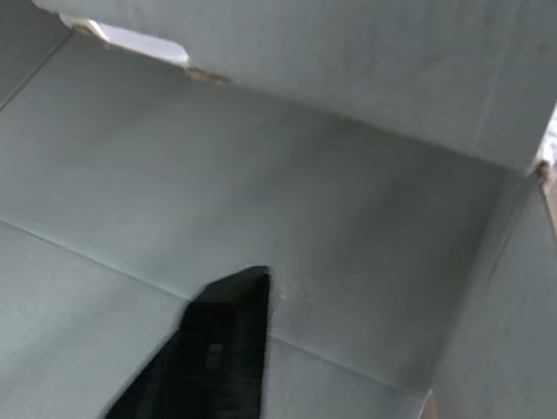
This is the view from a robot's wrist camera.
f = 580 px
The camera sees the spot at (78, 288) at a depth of 162mm.
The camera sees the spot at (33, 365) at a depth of 152mm.
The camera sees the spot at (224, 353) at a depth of 74mm.
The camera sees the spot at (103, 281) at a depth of 162mm.
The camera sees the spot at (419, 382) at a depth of 132mm.
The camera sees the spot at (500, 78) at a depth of 61mm.
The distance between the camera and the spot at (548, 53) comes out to 58mm.
